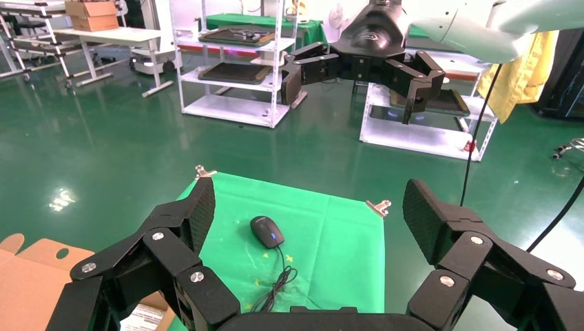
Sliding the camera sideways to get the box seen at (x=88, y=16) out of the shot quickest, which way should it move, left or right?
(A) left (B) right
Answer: B
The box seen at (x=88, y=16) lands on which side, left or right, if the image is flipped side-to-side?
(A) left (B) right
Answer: B
